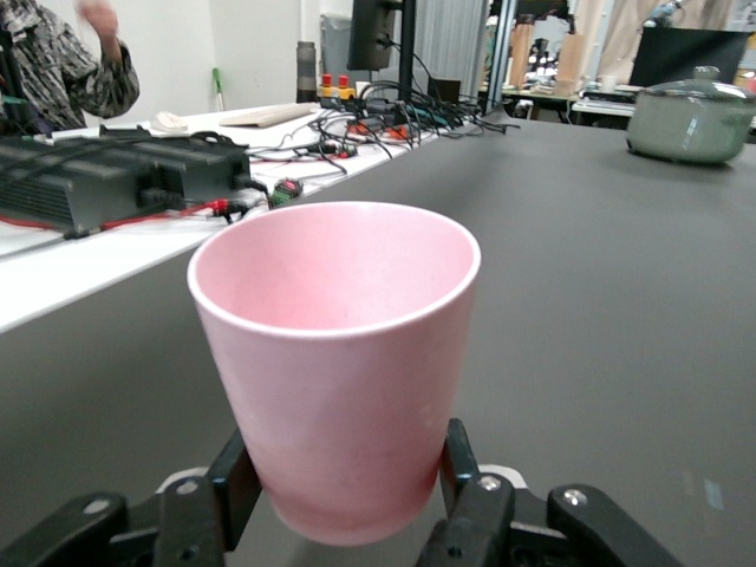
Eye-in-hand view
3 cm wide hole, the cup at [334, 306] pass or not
no
